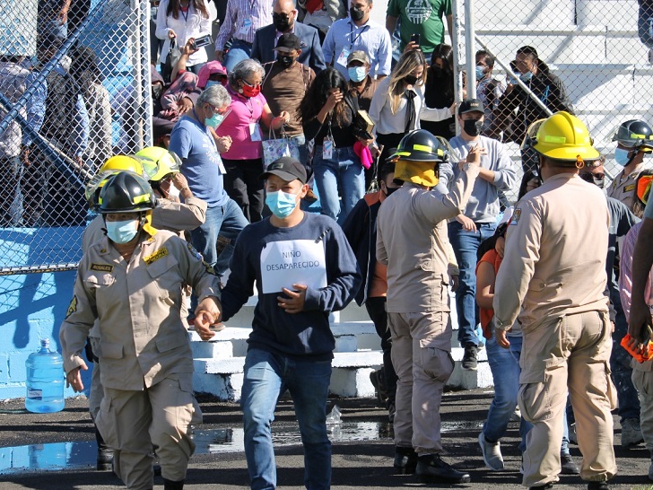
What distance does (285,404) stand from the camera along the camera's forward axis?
763 inches

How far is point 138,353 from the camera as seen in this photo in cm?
1166

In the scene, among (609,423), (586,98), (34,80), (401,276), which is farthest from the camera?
(586,98)

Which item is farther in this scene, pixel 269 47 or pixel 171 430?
pixel 269 47

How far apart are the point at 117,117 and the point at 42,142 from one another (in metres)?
0.87

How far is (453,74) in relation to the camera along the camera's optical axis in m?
22.5

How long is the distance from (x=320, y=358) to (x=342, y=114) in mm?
9247

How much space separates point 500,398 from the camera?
13582mm

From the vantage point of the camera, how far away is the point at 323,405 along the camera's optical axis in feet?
38.9

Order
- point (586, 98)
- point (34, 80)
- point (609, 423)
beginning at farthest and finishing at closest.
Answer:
point (586, 98), point (34, 80), point (609, 423)

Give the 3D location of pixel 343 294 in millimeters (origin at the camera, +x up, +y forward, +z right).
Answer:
(-264, 11891, 93)

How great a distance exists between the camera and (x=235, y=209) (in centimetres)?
1992

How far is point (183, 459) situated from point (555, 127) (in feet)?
8.52

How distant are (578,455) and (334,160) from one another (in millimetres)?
6773

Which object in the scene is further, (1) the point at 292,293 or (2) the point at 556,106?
(2) the point at 556,106

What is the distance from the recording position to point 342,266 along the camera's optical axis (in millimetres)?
12086

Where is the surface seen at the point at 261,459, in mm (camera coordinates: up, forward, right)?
(-1088, 11335, -329)

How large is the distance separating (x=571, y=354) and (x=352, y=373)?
28.0 feet

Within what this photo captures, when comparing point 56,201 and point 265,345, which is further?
point 56,201

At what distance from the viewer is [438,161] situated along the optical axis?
44.7 ft

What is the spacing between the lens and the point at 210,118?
19169 millimetres

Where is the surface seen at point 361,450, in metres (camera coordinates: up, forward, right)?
(-1.42, 15.43, 0.24)

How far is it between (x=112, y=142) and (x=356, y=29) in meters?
4.23
